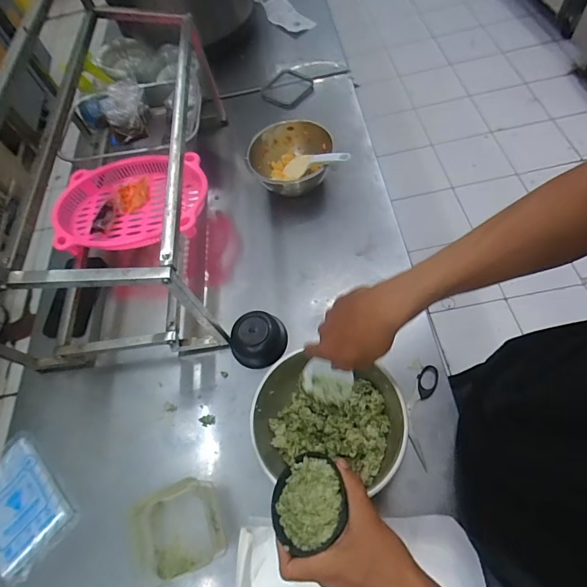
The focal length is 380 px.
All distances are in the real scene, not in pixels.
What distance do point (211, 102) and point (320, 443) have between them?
811 mm

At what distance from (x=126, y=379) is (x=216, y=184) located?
0.51 m

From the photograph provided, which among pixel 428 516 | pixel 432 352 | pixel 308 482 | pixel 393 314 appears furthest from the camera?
pixel 432 352

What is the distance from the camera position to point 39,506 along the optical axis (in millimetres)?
527

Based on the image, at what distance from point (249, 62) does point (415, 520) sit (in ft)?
3.70

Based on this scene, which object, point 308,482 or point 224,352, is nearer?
point 308,482

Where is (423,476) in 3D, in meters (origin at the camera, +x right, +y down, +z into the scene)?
(0.170, 0.240, 0.498)

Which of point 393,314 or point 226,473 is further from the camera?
point 226,473

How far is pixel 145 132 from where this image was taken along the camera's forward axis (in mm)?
849

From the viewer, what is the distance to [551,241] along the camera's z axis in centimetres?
33.2

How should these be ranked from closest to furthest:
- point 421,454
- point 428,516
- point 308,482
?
point 308,482 < point 428,516 < point 421,454

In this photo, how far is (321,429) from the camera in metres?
0.53

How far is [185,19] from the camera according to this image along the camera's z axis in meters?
0.73

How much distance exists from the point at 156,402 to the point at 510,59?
7.977 ft

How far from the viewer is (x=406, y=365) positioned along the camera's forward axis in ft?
1.85

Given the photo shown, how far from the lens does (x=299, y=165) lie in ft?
2.48

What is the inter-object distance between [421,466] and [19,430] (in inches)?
23.96

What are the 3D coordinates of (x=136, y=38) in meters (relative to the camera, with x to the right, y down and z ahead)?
(-0.395, -0.643, 0.957)

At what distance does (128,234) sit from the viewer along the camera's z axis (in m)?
0.69

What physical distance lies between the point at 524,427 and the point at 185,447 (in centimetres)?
44.0

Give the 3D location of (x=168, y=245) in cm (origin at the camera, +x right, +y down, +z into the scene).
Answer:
(-15.1, -5.8, 45.8)

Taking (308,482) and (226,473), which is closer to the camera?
(308,482)

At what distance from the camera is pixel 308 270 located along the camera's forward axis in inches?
26.23
